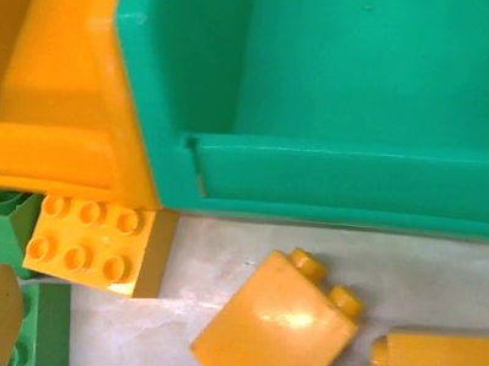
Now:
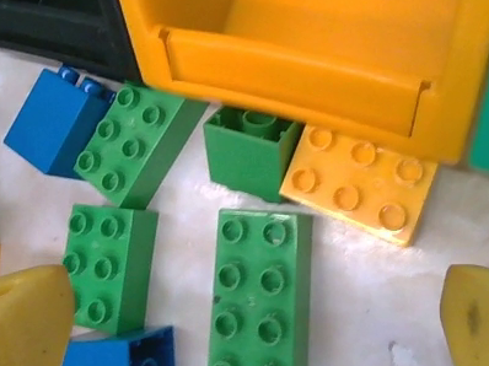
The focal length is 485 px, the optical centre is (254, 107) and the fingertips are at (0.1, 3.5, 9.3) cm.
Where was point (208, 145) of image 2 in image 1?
out of view
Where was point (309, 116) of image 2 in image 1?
[33, 184]
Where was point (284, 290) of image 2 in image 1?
out of view
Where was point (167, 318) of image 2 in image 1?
out of view
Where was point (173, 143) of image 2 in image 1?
out of view
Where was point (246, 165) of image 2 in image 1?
out of view
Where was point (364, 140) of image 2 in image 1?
[89, 201]
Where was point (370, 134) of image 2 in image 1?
[84, 193]
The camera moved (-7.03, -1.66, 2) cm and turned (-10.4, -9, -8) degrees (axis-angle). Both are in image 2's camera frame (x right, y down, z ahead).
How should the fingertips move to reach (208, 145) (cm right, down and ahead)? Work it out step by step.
Same point in image 1: out of view, so can't triangulate
Depth ≈ 18.3 cm
Right of the camera = (x − centre x) × depth / focal length = (208 − 254) × 18.3 / 485 = -1.7 cm
Down from the camera = (y − centre y) × depth / focal length = (145 − 107) × 18.3 / 485 = 1.4 cm
Offset = (right, down, depth) − fingertips = (-1.7, 1.4, 18.3) − (0.1, 3.5, 9.3) = (-1.8, -2.1, 9.0) cm
If I closed now, would that point be between the fingertips? no
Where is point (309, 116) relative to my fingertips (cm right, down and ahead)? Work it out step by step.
Same point in image 1: (33, 184)
Lens distortion: small
With the camera's turn undone = (33, 184) rotated by (10.4, 9, 8) degrees = (119, 69)
Parallax in x = 119 − 309 = -190 px
Pixels from centre = 119 − 254 = -135 px
Depth = (focal length × move right − pixels from centre × move ahead) / parallax = (485 × (-7.03) − (-135) × 2) / (-190) = (-3409.55 − (-270)) / (-190) = -3139.55 / (-190) = 16.5 cm
Right of the camera = (x − centre x) × depth / focal length = (309 − 254) × 16.5 / 485 = 1.9 cm
Down from the camera = (y − centre y) × depth / focal length = (116 − 107) × 16.5 / 485 = 0.3 cm
Offset = (right, down, depth) − fingertips = (1.9, 0.3, 16.5) − (0.1, 3.5, 9.3) = (1.8, -3.2, 7.2) cm
If I closed now, would that point be between the fingertips? no
